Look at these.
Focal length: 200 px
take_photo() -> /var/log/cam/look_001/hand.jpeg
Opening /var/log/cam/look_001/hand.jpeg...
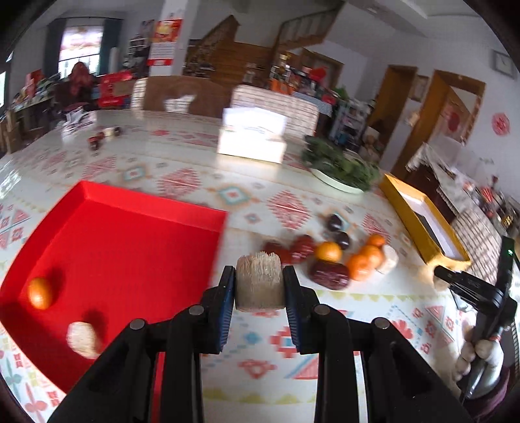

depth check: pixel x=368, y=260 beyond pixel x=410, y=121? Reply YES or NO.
NO
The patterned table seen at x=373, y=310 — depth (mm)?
It's about 206 millimeters away.
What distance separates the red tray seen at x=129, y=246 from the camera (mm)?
191 millimeters.
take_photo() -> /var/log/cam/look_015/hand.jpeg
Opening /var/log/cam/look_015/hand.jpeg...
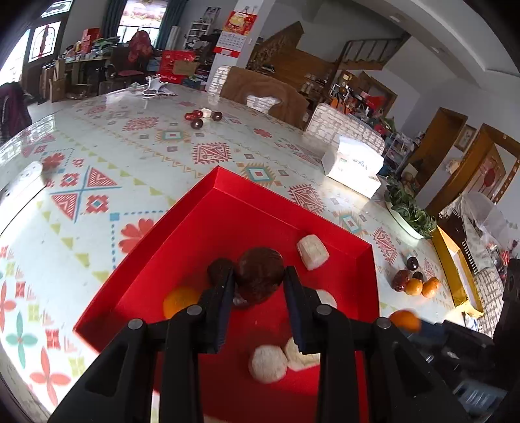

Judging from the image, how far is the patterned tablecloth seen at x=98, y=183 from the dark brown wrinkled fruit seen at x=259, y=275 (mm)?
They're about 240 millimeters apart.
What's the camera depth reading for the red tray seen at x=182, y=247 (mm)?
I'd say 183 millimeters.
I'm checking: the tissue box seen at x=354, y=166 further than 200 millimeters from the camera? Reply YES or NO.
YES
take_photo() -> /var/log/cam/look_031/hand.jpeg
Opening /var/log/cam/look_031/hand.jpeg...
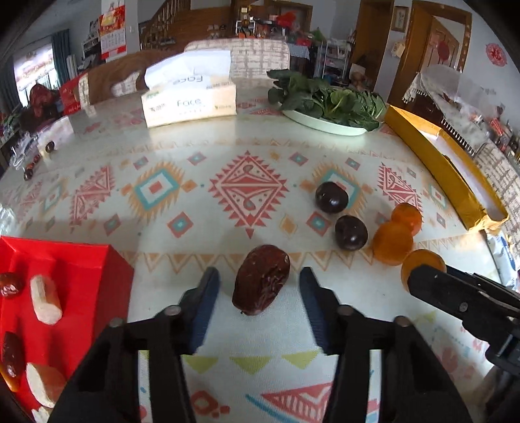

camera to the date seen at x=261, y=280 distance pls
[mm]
About 105 millimeters.
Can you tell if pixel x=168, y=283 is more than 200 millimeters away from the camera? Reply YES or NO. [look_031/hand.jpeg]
NO
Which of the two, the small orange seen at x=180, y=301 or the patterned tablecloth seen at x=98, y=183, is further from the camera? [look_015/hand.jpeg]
Probably the patterned tablecloth.
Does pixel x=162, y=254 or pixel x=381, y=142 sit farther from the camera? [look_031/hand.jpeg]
My answer is pixel x=381, y=142.
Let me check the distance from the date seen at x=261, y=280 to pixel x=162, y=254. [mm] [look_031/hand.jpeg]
Roughly 80 millimeters.
